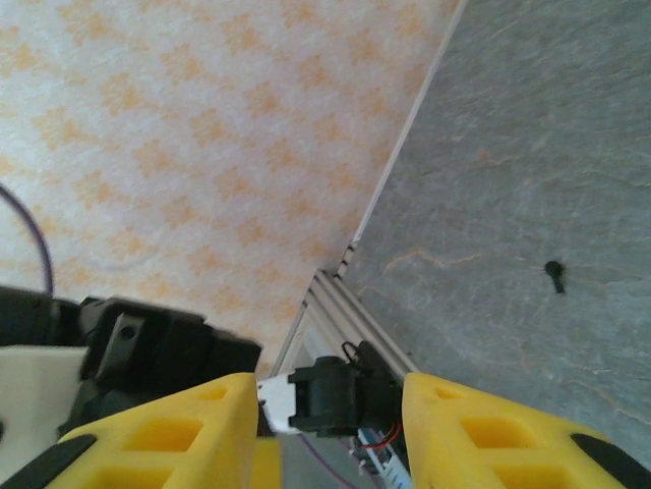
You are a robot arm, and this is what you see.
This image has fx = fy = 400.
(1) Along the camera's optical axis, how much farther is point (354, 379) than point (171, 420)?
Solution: Point (354, 379) is 40.1 cm farther back.
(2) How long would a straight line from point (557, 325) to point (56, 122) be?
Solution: It comes to 65.1 cm.
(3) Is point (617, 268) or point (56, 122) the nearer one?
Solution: Should be point (617, 268).
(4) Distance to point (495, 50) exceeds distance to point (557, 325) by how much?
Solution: By about 14.7 cm.
